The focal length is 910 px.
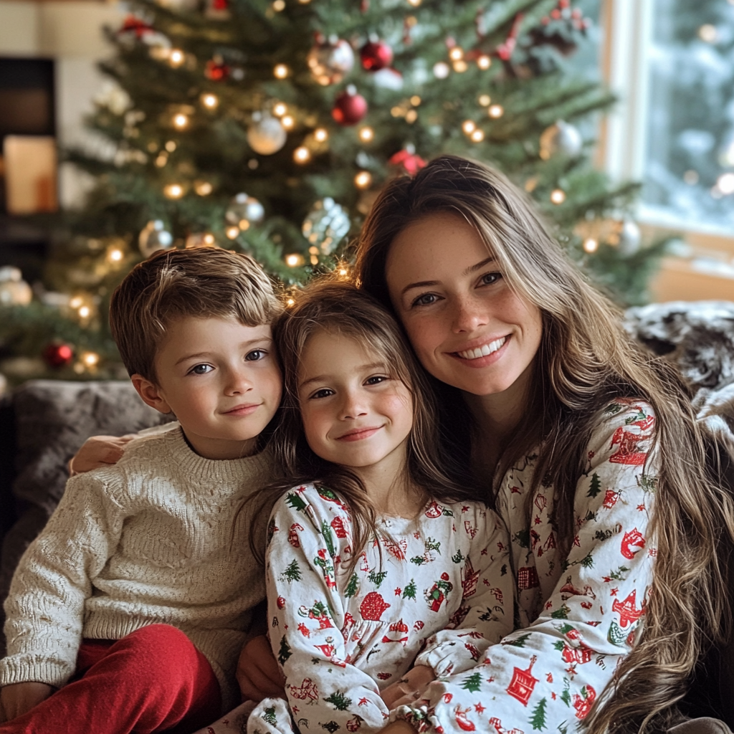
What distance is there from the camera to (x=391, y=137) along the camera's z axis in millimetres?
2531

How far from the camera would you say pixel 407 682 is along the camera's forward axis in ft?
3.96

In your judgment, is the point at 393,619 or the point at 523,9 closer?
the point at 393,619

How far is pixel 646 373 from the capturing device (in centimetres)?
140

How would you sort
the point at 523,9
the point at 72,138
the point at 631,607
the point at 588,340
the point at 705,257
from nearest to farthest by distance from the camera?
the point at 631,607 → the point at 588,340 → the point at 523,9 → the point at 705,257 → the point at 72,138

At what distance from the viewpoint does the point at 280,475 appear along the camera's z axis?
4.54ft

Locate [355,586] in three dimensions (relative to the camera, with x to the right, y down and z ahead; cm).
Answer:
(-2, 31, 127)

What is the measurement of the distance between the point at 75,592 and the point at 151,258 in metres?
0.51

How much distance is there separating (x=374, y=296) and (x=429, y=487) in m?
0.31

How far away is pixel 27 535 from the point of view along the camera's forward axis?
1.66m

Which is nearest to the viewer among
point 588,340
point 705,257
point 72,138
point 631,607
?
point 631,607

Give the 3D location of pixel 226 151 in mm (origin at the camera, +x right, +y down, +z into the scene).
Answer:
(-395, -605, 2553)

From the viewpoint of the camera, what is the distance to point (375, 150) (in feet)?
8.40

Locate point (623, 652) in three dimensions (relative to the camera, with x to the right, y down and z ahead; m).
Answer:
(0.33, 0.37, 1.17)

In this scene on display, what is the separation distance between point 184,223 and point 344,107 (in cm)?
56

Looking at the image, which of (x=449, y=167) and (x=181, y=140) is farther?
(x=181, y=140)

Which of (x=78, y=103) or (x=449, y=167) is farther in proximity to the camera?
(x=78, y=103)

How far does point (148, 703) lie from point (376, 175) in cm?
163

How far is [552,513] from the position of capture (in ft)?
4.28

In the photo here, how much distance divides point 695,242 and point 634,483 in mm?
2485

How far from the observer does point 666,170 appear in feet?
11.9

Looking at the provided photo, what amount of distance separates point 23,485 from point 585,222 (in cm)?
184

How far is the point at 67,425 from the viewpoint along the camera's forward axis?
178 centimetres
